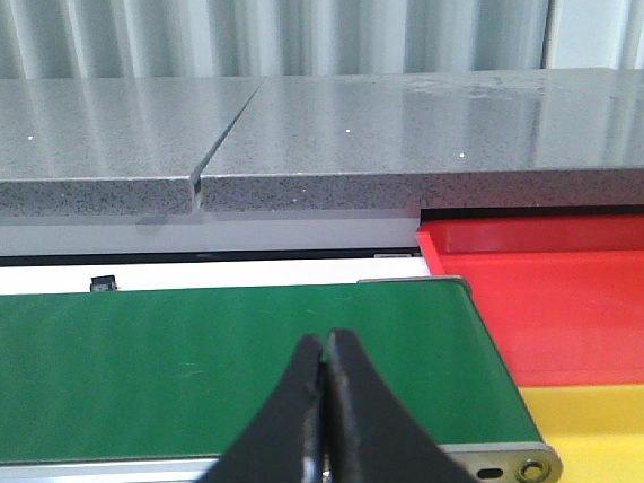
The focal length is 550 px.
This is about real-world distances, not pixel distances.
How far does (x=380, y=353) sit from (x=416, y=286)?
3.09 inches

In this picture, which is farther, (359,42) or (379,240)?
(359,42)

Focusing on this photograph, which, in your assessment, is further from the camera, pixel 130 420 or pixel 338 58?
pixel 338 58

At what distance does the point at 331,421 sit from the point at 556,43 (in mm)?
1105

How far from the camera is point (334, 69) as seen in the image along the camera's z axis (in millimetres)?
1064

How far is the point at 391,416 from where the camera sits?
81 mm

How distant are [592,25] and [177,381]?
1023 mm

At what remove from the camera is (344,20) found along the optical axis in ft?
3.394

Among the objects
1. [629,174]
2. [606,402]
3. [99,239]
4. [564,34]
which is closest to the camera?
[606,402]

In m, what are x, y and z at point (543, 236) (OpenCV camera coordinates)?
(0.220, -0.005, 0.556)

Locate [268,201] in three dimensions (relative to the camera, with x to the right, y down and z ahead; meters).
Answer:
(-0.051, -0.039, 0.536)

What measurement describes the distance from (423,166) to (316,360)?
46.0 centimetres

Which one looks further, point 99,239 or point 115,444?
point 99,239

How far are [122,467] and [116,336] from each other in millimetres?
101

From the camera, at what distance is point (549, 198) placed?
53.2 centimetres

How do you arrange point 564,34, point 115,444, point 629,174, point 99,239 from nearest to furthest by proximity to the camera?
point 115,444, point 629,174, point 99,239, point 564,34

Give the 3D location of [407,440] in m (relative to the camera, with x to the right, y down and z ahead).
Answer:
(0.011, 0.026, 0.075)

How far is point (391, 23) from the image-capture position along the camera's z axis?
39.95 inches

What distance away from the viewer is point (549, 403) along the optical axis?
1.126ft

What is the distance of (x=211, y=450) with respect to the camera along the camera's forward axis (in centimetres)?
26.0

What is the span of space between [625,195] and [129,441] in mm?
482

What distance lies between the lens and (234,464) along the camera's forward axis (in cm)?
7.0

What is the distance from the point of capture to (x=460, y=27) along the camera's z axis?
1027 mm
